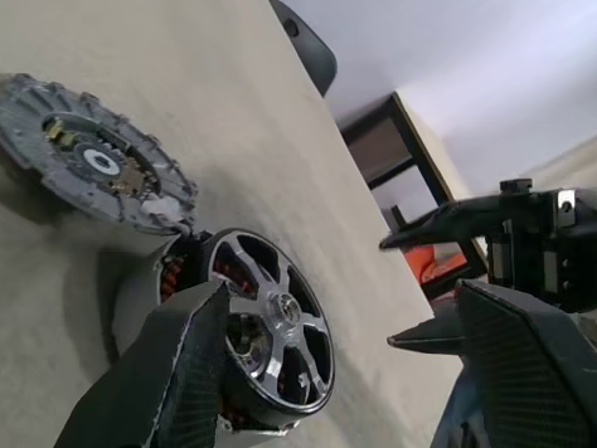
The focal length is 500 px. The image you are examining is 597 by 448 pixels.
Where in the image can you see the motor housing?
(174,287)

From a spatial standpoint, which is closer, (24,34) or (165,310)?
(165,310)

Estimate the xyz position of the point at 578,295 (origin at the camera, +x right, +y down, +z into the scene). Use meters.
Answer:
(0.121, 0.031, 0.212)

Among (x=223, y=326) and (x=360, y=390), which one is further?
(x=360, y=390)

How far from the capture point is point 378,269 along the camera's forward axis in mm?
510

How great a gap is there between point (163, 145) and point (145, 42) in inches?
3.53

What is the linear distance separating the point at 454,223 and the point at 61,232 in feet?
0.53

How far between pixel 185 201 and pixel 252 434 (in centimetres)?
10.4

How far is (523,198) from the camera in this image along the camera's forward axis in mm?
223

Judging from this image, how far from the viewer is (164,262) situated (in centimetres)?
18.5

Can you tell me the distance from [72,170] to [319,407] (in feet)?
0.43

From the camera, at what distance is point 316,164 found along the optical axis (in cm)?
51.4

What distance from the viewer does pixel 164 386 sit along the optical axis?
65 millimetres

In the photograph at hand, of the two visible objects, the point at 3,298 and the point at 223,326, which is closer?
the point at 223,326

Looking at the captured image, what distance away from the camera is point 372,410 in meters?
0.33

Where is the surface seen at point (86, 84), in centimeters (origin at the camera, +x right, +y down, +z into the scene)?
(-10.5, -6.9, 25.0)

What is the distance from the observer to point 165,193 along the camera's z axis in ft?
0.72

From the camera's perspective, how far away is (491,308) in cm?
8.8
